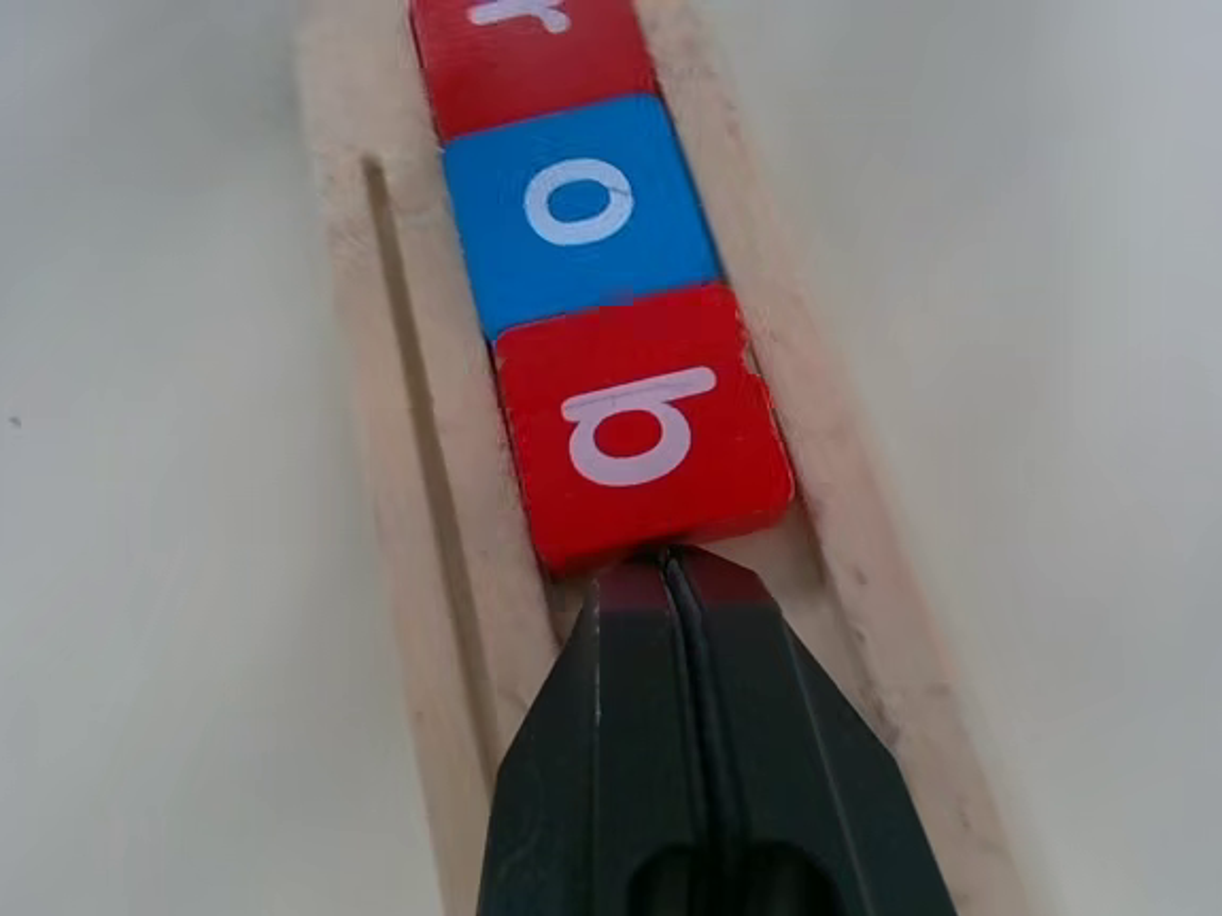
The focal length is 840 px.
The real width of the blue block seen at <579, 217> is roughly 3.0 cm.
